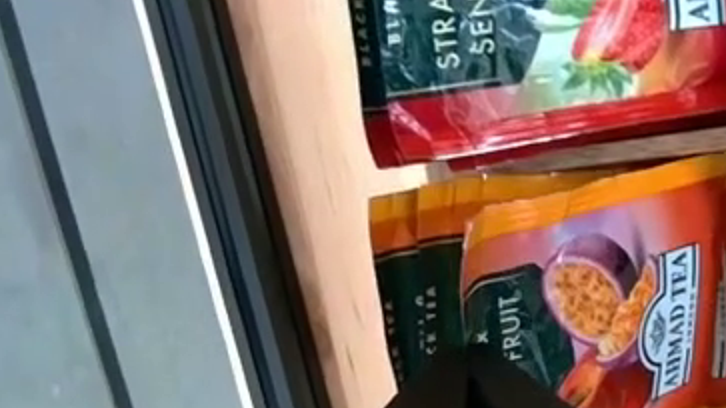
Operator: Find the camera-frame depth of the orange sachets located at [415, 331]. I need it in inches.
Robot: The camera is 5.2 inches from the orange sachets located at [415, 331].
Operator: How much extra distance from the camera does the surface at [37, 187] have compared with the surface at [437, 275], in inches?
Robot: Estimated 62.6 inches.
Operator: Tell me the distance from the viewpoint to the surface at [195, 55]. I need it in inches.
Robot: It's 9.3 inches away.
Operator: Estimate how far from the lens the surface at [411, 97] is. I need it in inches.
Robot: Estimated at 4.7 inches.
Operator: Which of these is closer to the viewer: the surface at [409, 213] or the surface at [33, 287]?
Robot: It's the surface at [409, 213].
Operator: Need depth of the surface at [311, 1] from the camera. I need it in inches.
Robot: Looks like 8.8 inches.
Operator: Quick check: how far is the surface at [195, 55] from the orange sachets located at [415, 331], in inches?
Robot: 5.8 inches
